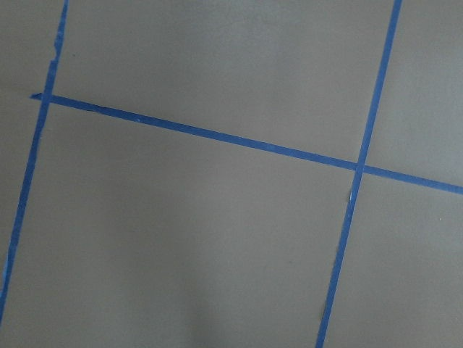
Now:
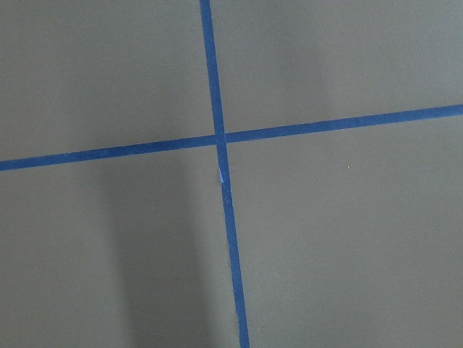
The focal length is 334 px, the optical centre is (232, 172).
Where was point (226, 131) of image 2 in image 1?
[365, 163]
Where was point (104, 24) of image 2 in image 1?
[306, 51]
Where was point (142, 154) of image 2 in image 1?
[298, 158]
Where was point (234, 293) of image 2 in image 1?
[329, 287]
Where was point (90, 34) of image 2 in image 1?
[292, 54]
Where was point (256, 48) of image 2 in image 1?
[407, 112]
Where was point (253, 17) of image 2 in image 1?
[413, 89]
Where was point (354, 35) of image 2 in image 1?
out of view
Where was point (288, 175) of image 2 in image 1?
[398, 211]
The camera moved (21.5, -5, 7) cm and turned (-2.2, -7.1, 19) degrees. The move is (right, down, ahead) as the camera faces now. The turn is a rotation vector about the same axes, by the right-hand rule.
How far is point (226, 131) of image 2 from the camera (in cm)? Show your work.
In image 1: (365, 163)
Lens distortion: small
With the camera's turn undone = (365, 163) rotated by (2.2, 7.1, -19) degrees = (402, 97)
Disparity in x = 402 - 226 = 176 px
Pixels from centre = 402 - 232 = 170 px
Depth = (focal length * move right - pixels from centre * move ahead) / disparity = (334 * 21.5 - 170 * 7) / 176 = (7181 - 1190) / 176 = 5991 / 176 = 34.0 cm
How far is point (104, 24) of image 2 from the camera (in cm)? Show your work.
In image 1: (306, 51)
Lens distortion: small
With the camera's turn undone = (306, 51) rotated by (2.2, 7.1, -19) degrees = (303, 7)
Disparity in x = 303 - 104 = 199 px
Pixels from centre = 303 - 232 = 71 px
Depth = (focal length * move right - pixels from centre * move ahead) / disparity = (334 * 21.5 - 71 * 7) / 199 = (7181 - 497) / 199 = 6684 / 199 = 33.6 cm
